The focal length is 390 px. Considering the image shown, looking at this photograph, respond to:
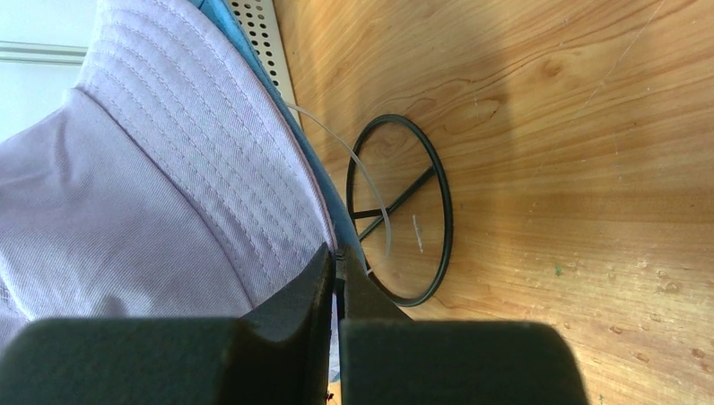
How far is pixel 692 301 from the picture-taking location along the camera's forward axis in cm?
12.9

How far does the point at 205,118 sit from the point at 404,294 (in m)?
0.20

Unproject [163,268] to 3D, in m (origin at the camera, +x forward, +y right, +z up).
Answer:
(0.141, -0.072, -0.025)

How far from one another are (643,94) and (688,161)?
0.03 m

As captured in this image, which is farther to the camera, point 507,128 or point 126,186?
point 507,128

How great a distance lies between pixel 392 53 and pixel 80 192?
0.696 feet

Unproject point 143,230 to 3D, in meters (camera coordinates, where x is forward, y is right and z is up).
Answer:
(0.144, -0.081, -0.011)

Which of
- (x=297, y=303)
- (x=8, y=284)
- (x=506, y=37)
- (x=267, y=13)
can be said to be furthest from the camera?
(x=267, y=13)

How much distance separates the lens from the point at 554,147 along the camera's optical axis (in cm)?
16.9

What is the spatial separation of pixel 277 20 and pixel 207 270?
17.98 inches

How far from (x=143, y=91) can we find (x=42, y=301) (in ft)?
0.28

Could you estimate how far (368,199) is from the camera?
32.9cm

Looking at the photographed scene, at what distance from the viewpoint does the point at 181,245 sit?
0.15m

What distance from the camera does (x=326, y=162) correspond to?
0.40m

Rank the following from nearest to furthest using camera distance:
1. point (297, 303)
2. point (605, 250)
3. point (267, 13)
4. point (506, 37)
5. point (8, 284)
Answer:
point (297, 303)
point (8, 284)
point (605, 250)
point (506, 37)
point (267, 13)

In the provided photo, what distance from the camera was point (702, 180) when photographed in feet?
0.40

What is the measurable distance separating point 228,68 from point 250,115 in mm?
19

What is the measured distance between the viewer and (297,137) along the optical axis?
148 millimetres

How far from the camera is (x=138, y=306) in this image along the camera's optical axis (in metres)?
0.13

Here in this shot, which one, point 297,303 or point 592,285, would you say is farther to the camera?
point 592,285

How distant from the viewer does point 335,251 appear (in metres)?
0.13

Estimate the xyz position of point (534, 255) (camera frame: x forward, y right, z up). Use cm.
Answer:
(18.4, 8.5, -2.5)

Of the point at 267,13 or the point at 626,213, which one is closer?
the point at 626,213
